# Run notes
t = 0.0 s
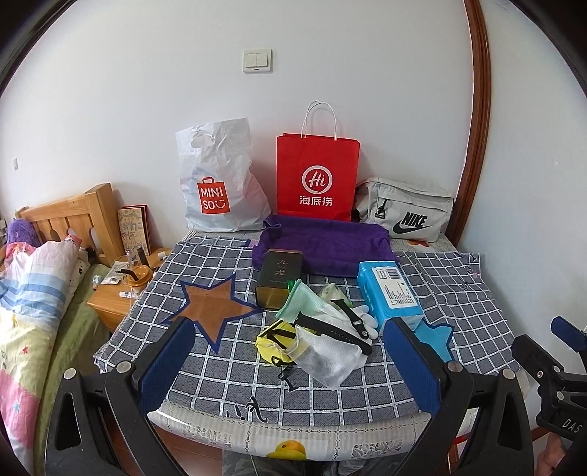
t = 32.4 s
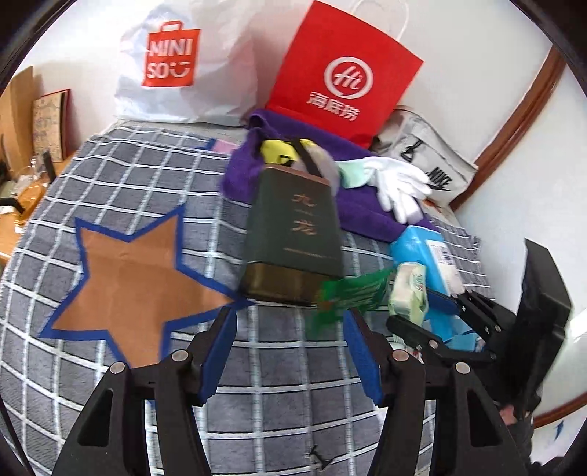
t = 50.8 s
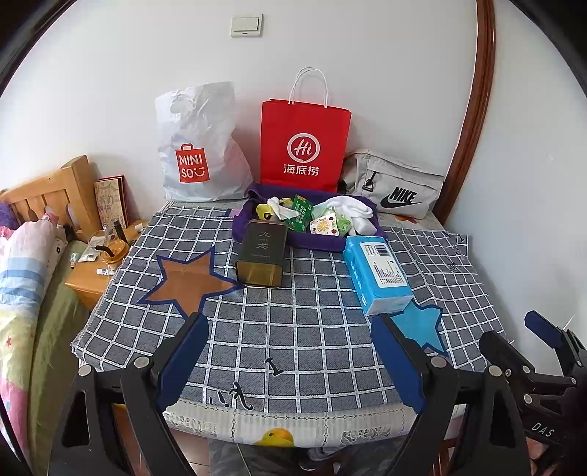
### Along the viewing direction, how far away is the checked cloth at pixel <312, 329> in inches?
13.8 inches

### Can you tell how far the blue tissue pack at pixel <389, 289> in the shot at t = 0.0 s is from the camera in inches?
15.7 inches

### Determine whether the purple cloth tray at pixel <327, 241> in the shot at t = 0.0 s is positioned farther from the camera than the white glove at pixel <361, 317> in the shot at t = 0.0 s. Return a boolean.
true

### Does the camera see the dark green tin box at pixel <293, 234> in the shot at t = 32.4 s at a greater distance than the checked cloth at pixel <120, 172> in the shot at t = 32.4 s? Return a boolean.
false

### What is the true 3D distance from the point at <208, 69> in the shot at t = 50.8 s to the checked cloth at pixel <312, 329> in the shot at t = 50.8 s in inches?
28.7 inches

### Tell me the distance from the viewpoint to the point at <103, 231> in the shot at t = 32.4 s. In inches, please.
6.4 inches

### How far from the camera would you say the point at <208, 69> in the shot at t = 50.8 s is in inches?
18.2 inches

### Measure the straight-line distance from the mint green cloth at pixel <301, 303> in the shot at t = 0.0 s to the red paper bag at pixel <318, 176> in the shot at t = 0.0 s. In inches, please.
15.3 inches

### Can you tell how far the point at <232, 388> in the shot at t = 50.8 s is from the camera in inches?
10.4 inches

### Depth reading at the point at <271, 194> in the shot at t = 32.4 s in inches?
7.4 inches

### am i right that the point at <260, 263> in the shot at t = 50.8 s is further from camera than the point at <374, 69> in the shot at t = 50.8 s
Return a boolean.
false

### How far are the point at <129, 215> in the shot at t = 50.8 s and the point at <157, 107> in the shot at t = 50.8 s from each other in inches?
21.3 inches

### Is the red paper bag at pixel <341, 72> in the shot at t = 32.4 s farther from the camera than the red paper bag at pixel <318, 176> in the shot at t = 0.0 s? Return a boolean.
false

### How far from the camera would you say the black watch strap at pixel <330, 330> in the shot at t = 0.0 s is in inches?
12.9 inches

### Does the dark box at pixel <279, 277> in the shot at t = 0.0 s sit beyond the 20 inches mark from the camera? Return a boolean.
false

